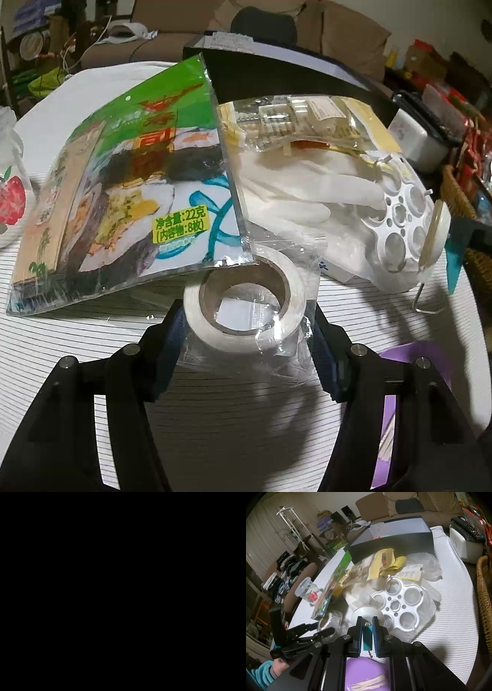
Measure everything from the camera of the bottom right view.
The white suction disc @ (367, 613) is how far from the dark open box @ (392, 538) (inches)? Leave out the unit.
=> 9
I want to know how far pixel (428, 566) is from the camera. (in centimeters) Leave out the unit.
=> 20
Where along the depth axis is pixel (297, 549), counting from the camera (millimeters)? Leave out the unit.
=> 1145
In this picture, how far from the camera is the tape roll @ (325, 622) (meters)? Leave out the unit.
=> 0.22
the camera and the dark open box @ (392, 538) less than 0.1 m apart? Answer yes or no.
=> No.
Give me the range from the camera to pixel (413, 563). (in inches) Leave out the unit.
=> 8
